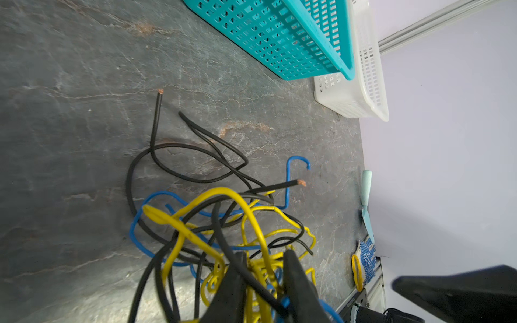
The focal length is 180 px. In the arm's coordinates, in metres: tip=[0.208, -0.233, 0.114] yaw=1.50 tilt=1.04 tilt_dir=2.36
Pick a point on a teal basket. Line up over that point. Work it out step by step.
Teal basket: at (293, 34)
Spot straight below the gripper: (260, 264)
Error right in the picture ≈ 0.072 m
Error up in the picture ≈ 0.202 m
Picture right, in the arm's axes = (cos(yaw), sin(yaw)) = (cos(1.50), sin(1.50)) = (0.071, 0.997)
Picture up, in the arm's axes = (-sin(yaw), cos(yaw)) = (-0.997, 0.071)
Move = error right × picture right + error up × picture up = 0.072 × (0.071, 0.997) + 0.202 × (-0.997, 0.071) = (-0.196, 0.086) m
Goal = tip + move = (0.208, -0.233) + (-0.196, 0.086) = (0.012, -0.147) m
Length of the move = √((-0.196)² + 0.086²) = 0.214 m
Already lined up (within 0.02 m)? 0.214 ≥ 0.02, so no
